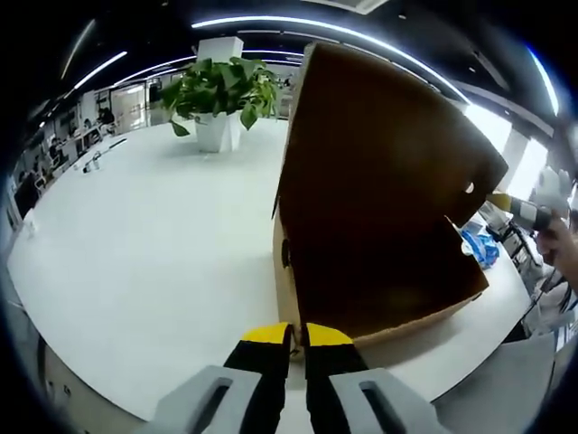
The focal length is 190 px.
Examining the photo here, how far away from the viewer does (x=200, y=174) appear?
0.39 metres

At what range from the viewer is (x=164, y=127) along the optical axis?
723mm

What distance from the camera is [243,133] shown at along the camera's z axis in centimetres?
64.8

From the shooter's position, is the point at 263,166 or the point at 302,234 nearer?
the point at 302,234

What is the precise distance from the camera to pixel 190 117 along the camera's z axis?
1.224 feet

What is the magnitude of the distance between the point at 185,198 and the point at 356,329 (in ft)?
1.20

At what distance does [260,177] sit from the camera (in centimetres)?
41.3

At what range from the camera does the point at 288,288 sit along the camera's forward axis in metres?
0.14

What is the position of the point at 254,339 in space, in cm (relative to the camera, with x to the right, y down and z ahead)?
(-2.2, 5.4, 8.6)

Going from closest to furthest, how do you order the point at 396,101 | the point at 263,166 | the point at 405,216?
the point at 396,101 < the point at 405,216 < the point at 263,166

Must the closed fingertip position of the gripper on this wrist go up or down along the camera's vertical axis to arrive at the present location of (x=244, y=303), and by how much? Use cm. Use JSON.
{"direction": "down", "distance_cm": 2.9}

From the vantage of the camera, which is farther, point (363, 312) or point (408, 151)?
point (363, 312)

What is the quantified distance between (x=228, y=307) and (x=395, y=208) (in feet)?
0.81

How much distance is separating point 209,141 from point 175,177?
0.16 m

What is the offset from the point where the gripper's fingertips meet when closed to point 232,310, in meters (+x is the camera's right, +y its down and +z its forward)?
(-0.073, 0.036, 0.076)

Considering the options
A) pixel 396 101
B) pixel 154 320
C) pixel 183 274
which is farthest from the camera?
pixel 183 274

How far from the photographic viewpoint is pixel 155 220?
272 mm

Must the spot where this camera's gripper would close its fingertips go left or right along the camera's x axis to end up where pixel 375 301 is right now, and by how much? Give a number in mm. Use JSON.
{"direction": "right", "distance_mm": 106}

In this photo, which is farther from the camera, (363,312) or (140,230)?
(140,230)

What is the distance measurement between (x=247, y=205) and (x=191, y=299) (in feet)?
0.64

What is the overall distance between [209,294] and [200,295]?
0.01m

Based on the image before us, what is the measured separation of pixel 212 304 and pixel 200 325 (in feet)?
0.10

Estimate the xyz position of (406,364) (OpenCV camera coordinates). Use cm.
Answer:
(13.9, 16.5, 17.2)

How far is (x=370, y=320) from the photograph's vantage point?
0.21 meters

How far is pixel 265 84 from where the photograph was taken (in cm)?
40.4

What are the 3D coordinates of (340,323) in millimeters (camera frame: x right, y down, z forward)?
(51, 103, 205)

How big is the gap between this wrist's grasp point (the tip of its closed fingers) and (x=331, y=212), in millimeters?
135
